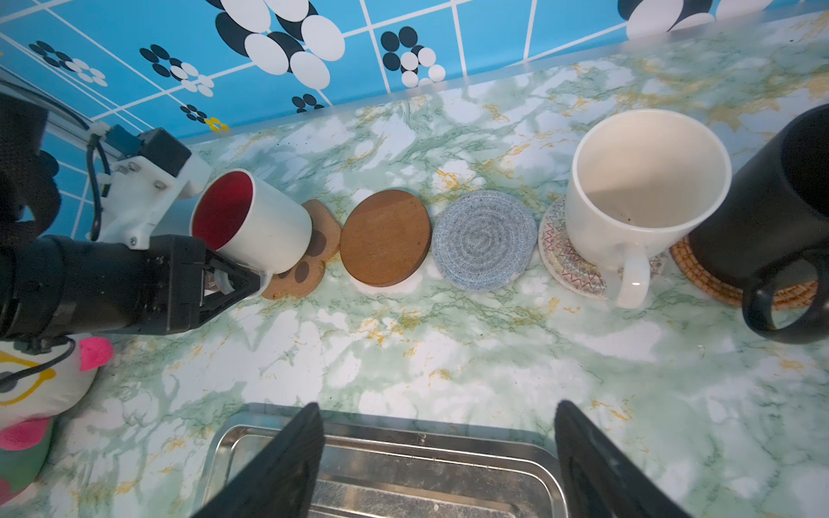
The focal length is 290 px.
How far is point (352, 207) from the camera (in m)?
0.373
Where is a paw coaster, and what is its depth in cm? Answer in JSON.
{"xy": [308, 265], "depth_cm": 35.0}
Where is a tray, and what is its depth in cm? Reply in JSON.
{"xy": [404, 453], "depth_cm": 25.3}
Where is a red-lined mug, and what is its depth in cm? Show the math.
Location: (264, 224)
Opposite edges: (232, 259), (275, 188)
Size in the image = sqrt((275 - 232)^2 + (259 - 188)^2) = 83 px
Actual size ≈ 7.7 cm
Distance from the camera = focal length * actual size / size in the image = 290 * 7.7 / 83 = 26.9 cm
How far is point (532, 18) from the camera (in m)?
0.361
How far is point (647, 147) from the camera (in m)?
0.207
